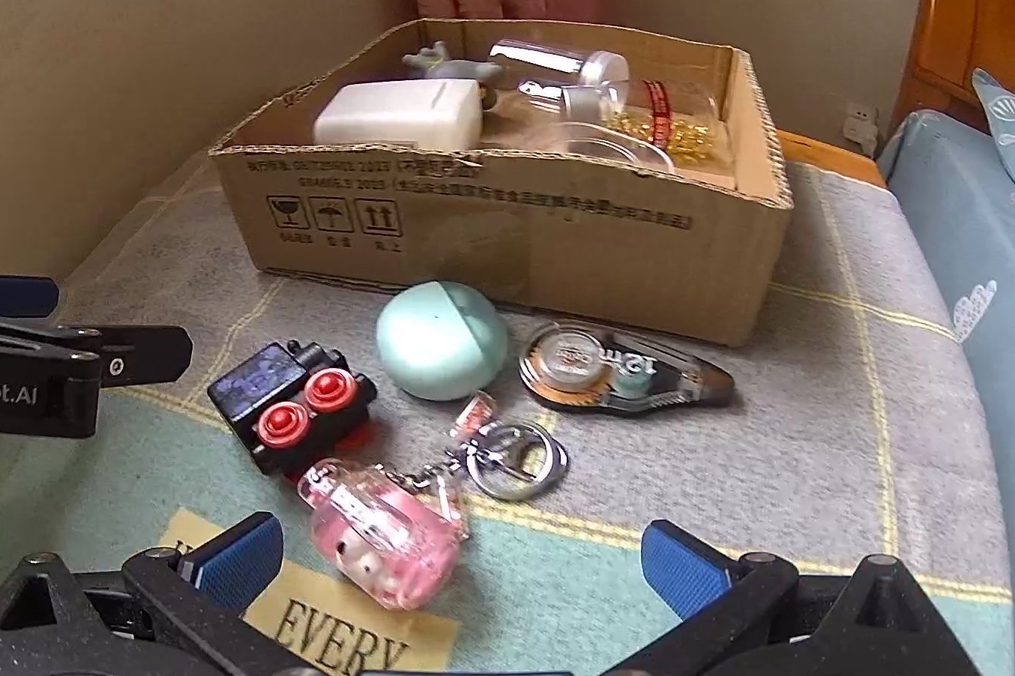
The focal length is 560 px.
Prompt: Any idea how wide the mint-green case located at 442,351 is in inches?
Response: About 2.0 in.

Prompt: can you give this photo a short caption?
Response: a robot gripper's view of small trinkets lying in front of an open box on a patterned cloth.

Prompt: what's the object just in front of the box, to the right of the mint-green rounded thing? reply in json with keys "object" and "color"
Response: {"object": "correction tape dispenser", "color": "clear and black"}

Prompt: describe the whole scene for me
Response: an open cardboard box holding clear containers and a white item sits on a gray and green cloth with yellow lines. in front of it are a few small objects, including a pink keychain, a mint-green rounded item, a correction tape and a black and red toy-like thing. dark gripper parts with blue pads show at the bottom, and there's a light blue piece of bedding or furniture on the right.

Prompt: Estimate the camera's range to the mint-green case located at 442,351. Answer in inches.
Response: About 8.1 in.

